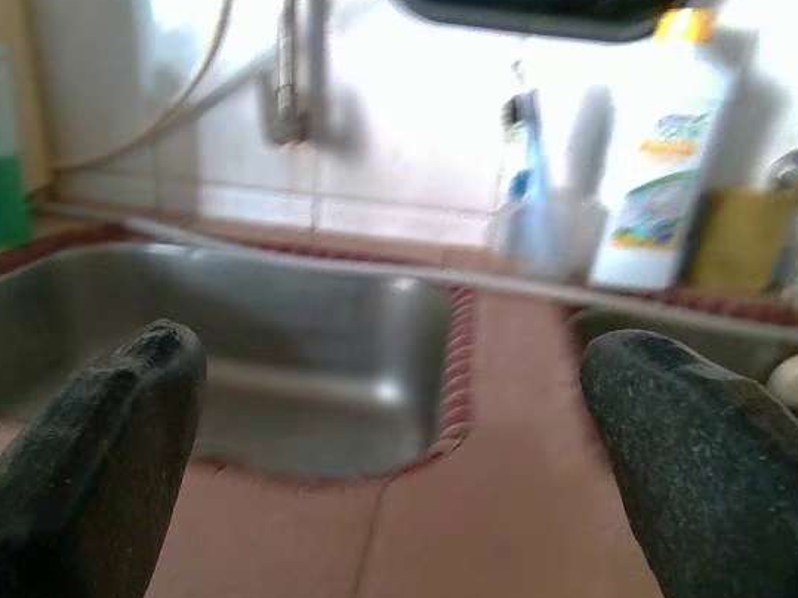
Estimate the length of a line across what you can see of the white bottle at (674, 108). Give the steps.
Actual span ≈ 22.2 cm
Endpoints: (622, 288), (703, 11)
Apparent span = √((703 − 622)² + (288 − 11)²) = 289 px
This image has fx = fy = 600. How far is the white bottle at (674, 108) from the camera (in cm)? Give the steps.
Depth = focal length × actual span ÷ apparent span = 600 × 22.2 ÷ 289 = 46.1 cm
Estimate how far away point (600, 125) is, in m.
0.545
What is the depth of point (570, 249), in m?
0.500
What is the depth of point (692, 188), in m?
0.485
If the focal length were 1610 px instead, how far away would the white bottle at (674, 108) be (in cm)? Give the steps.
Depth = focal length × actual span ÷ apparent span = 1610 × 22.2 ÷ 289 = 123.7 cm
